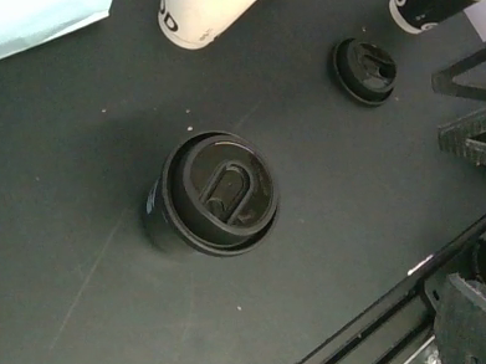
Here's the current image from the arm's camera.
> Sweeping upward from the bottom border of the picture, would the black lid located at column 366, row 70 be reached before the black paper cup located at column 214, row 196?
no
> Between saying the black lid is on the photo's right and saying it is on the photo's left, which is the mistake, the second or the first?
the second
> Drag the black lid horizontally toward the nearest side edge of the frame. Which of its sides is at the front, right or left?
right
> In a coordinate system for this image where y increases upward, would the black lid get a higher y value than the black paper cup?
yes
